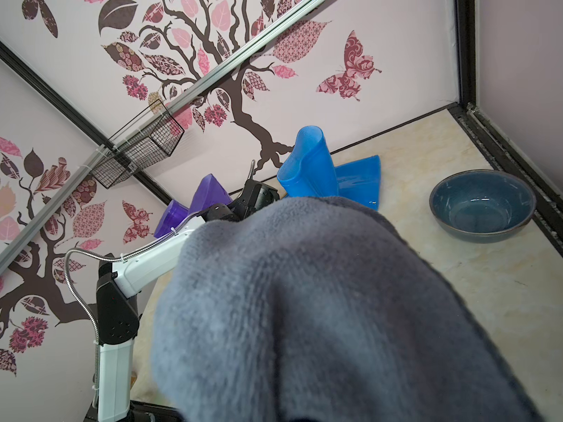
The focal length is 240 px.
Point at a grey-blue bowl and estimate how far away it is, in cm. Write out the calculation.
Pixel: (483, 204)
Edges: (482, 170), (482, 242)
Size in pixels = 242 − 170 = 72 px
True size ≈ 13.7 cm
Distance from the camera = focal length × true size / size in pixels = 240 × 13.7 / 72 = 45.7 cm
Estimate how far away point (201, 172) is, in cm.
107.6
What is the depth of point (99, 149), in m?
0.964
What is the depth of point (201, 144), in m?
0.979
